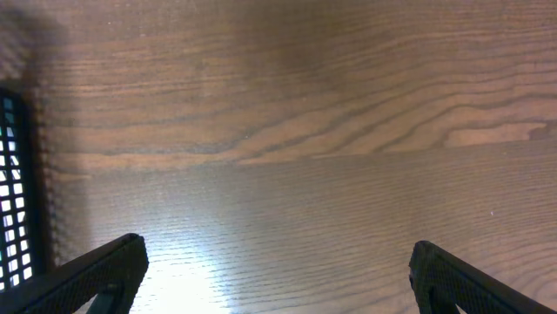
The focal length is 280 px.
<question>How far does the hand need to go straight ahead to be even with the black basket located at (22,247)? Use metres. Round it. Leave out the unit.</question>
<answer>0.11</answer>
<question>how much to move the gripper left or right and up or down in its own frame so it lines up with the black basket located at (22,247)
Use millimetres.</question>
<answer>left: 221, down: 102</answer>
